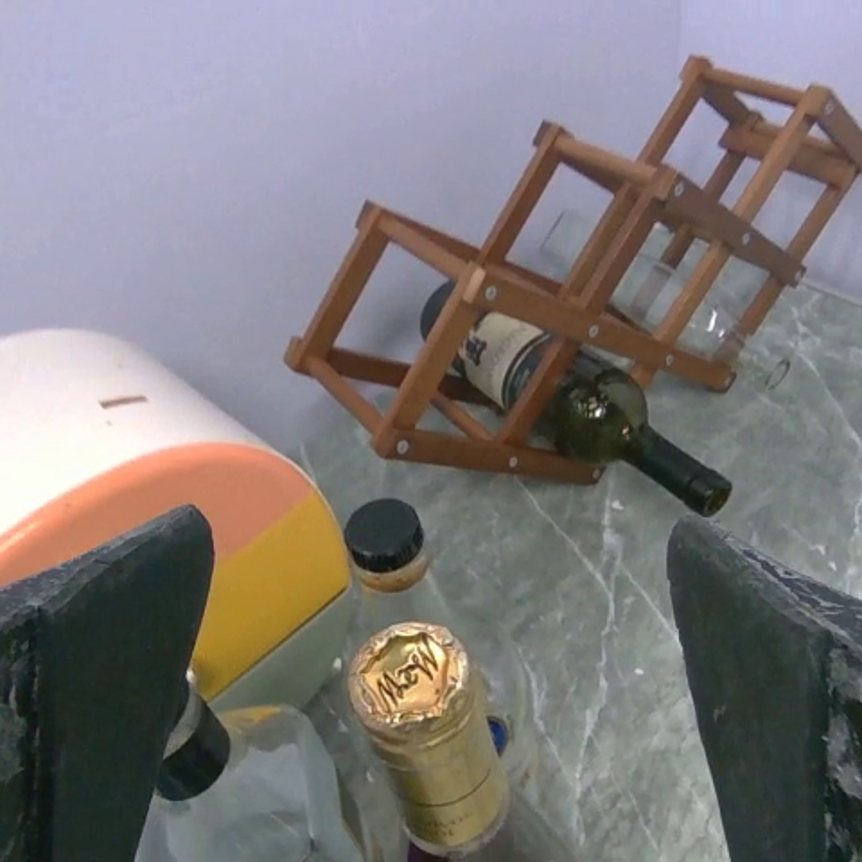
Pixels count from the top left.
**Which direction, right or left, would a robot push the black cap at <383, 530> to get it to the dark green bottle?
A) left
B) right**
B

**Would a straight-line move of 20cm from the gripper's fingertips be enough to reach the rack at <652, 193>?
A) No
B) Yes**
A

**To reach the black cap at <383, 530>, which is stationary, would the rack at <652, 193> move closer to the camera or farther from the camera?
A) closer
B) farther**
A

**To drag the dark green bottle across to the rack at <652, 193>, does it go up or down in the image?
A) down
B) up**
B

